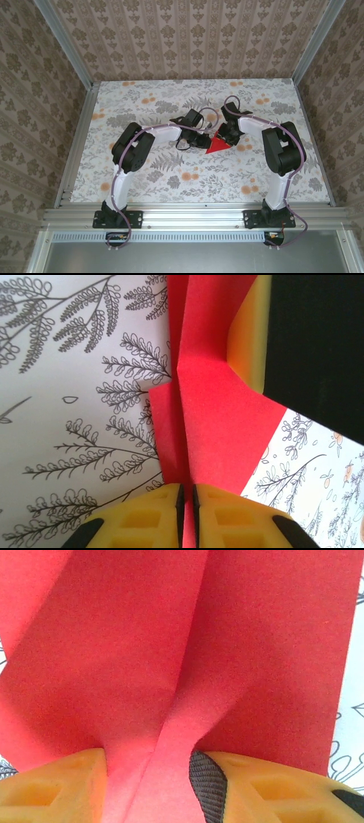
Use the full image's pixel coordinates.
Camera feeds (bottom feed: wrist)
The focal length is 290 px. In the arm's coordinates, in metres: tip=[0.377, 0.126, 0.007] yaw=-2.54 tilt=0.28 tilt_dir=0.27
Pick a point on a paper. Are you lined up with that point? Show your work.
Paper: pixel (159, 597)
Spot straight below the gripper: (157, 759)
Gap right in the image ≈ 0.001 m
Gap up in the image ≈ 0.053 m
Image right, in the arm's axes = (cos(yaw), sin(yaw)) = (cos(-2.54), sin(-2.54)) = (-0.824, -0.566)
Image up, in the arm's axes = (-sin(yaw), cos(yaw)) = (0.566, -0.824)
Move = gap right · image right + gap up · image up = 0.001 · (-0.824, -0.566) + 0.053 · (0.566, -0.824) = (0.029, -0.044) m
Goal = tip + move = (0.377, 0.126) + (0.029, -0.044) = (0.406, 0.082) m
Distance to move = √(0.029² + (-0.044)²) = 0.053 m
Lined up (within 0.02 m)? 0.053 ≥ 0.02, so no
